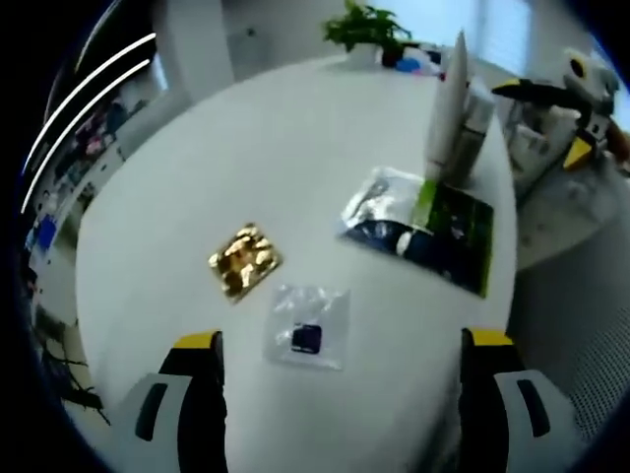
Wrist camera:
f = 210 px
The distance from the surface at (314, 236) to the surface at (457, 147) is 18.0cm.
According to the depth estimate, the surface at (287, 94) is 47.4cm from the camera.
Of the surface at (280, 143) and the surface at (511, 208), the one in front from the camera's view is the surface at (511, 208).
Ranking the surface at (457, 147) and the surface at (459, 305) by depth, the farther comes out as the surface at (457, 147).
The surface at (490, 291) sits 15.2cm from the camera.
